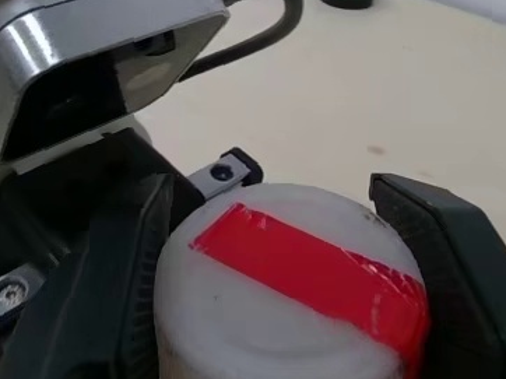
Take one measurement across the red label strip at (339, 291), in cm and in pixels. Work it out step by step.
True size ≈ 3.3 cm
Opposite edges: (232, 207), (421, 356)
Apparent size = √((421 − 232)² + (356 − 207)²) = 241 px
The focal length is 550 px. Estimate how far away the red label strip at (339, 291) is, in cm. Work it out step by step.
Depth = focal length × true size / apparent size = 550 × 3.3 / 241 = 7.5 cm
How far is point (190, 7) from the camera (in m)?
0.094
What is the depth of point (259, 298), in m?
0.076
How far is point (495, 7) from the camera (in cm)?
62.8
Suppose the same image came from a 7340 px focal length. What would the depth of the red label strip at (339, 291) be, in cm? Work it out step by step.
Depth = focal length × true size / apparent size = 7340 × 3.3 / 241 = 100.5 cm
